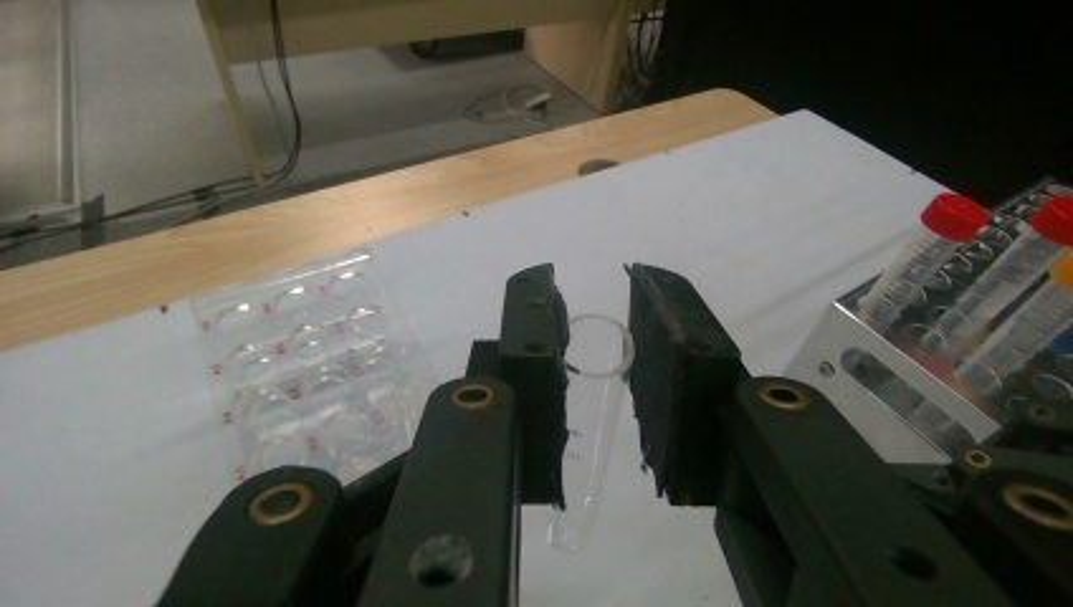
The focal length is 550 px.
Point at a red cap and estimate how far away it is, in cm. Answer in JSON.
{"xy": [955, 218], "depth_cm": 21.9}
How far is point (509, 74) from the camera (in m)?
2.136
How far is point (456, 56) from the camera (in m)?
2.212
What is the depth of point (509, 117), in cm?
188.9
